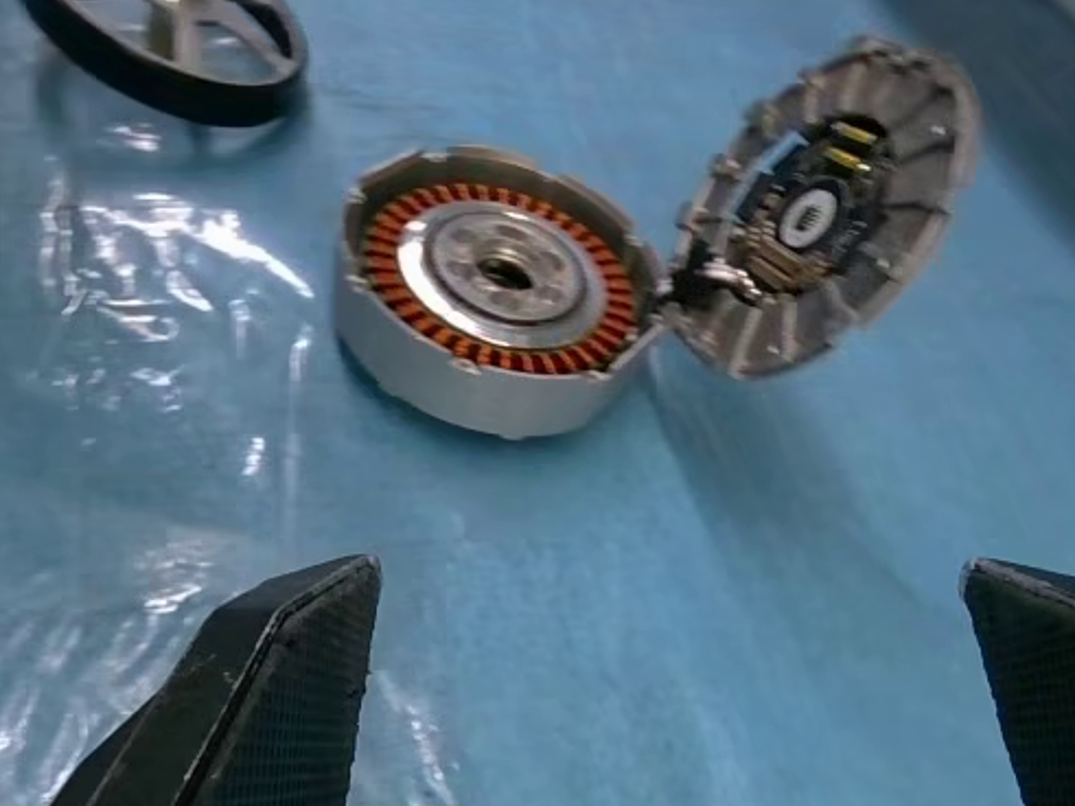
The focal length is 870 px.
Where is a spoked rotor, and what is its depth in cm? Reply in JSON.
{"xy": [158, 31], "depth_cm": 26.1}
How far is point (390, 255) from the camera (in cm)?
23.0
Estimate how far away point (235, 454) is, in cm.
21.4
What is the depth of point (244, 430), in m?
0.218
